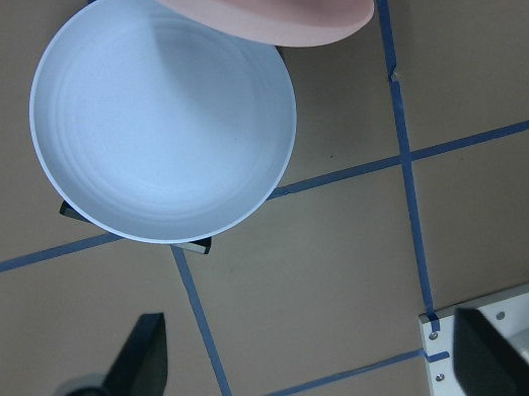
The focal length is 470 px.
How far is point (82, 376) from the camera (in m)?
0.49
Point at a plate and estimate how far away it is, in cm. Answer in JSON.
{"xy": [163, 114], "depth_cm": 40.3}
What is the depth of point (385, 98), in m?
0.45
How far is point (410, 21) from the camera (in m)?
0.43
